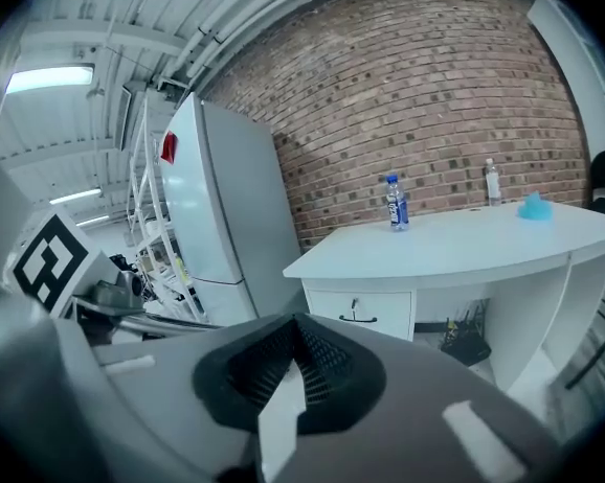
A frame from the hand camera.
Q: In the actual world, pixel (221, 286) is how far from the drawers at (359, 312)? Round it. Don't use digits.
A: Fifty-seven centimetres.
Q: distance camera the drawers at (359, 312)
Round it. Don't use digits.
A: Forty-three centimetres.
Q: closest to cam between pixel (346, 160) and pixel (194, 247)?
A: Pixel (194, 247).
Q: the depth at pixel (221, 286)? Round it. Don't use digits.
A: Sixty-five centimetres.
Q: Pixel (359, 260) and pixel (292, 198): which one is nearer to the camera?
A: Pixel (359, 260).
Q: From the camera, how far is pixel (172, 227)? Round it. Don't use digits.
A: Eighty-four centimetres.
